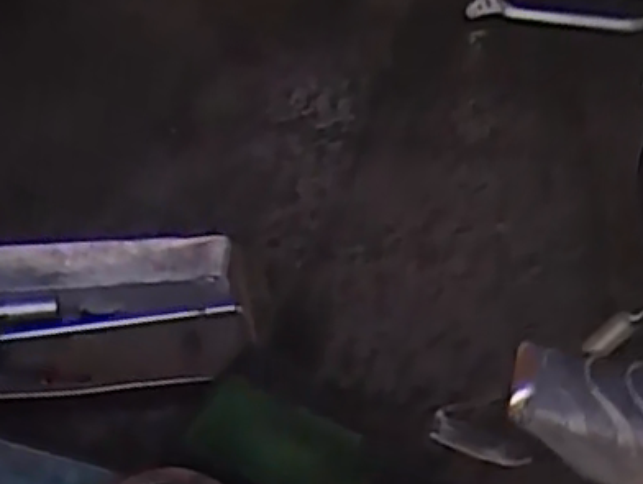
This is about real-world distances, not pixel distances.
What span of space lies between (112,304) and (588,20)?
1249 millimetres

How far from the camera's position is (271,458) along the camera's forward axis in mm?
728

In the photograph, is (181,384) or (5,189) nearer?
(181,384)

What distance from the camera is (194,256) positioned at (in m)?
0.992

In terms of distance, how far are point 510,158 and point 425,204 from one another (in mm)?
158

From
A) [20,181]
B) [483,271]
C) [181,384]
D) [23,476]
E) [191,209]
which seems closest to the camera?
[23,476]

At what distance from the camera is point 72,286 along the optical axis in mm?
973

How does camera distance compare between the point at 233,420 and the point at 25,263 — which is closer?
the point at 233,420

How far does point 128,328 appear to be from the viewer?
88.5 centimetres

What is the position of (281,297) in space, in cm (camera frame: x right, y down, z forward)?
(-4.3, 6.0, 100.5)

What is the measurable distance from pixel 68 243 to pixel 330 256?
27.7 centimetres

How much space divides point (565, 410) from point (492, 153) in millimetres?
1060

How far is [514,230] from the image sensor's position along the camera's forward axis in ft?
3.719

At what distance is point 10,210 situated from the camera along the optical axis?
1553 mm

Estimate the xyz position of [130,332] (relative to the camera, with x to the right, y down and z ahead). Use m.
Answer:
(-0.181, 0.086, 0.886)

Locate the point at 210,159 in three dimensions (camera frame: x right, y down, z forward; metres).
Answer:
(-0.161, -0.119, 1.369)

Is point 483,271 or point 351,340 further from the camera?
point 483,271

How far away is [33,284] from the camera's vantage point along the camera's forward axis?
95.7 centimetres

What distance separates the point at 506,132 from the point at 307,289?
0.455m

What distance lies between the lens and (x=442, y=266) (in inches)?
41.98

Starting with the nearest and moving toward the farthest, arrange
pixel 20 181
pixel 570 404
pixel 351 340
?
pixel 570 404, pixel 351 340, pixel 20 181

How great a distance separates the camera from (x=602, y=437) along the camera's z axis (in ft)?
0.710

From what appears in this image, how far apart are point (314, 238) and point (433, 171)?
0.216 m
